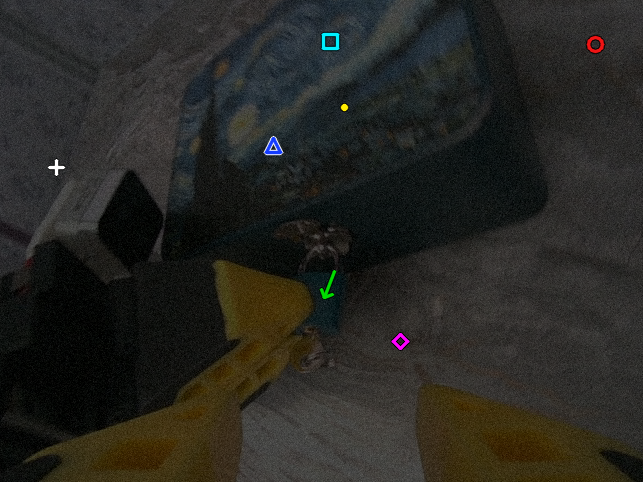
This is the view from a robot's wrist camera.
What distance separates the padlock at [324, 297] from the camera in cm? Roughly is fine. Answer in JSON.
{"value_cm": 18}
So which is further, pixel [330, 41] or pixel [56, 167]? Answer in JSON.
{"value": "pixel [56, 167]"}
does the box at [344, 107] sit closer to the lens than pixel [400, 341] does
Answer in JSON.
{"value": true}
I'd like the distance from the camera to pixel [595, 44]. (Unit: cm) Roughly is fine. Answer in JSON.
{"value_cm": 18}
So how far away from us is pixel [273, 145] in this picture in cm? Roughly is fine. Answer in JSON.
{"value_cm": 18}
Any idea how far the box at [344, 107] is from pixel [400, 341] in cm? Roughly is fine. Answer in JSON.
{"value_cm": 11}
